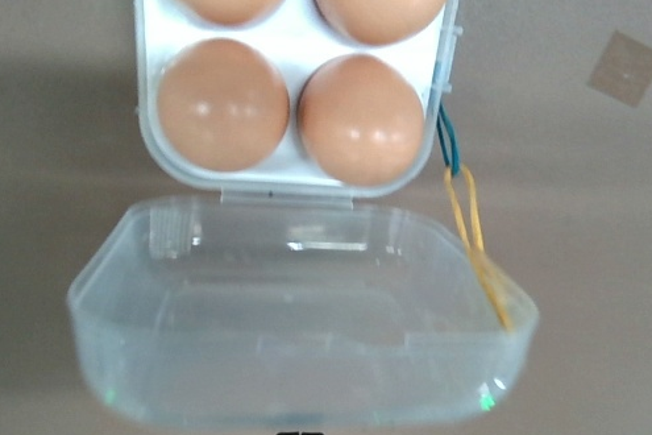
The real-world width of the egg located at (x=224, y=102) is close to 4 cm.
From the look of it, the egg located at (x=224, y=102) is 15 cm from the camera.
